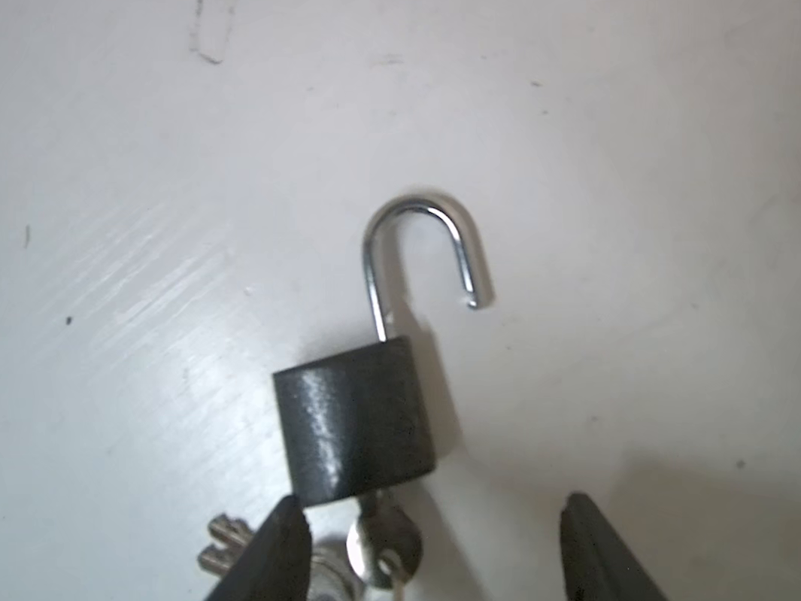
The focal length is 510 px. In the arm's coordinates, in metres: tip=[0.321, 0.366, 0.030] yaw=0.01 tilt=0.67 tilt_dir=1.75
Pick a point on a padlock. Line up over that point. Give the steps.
Padlock: pixel (356, 421)
Spot straight below the gripper: (442, 489)
Gap right in the picture ≈ -0.018 m
Gap up in the picture ≈ 0.015 m
Picture right, in the arm's axes = (cos(yaw), sin(yaw)) = (cos(0.01), sin(0.01)) = (1.000, 0.010)
Picture up, in the arm's axes = (-sin(yaw), cos(yaw)) = (-0.010, 1.000)
Move = gap right * picture right + gap up * picture up = -0.018 * (1.000, 0.010) + 0.015 * (-0.010, 1.000) = (-0.018, 0.015) m
Target = tip + move = (0.321, 0.366) + (-0.018, 0.015) = (0.303, 0.381) m
Length of the move = sqrt((-0.018)^2 + 0.015^2) = 0.023 m
Lined up before the move (within 0.02 m)? 0.023 >= 0.02, so no
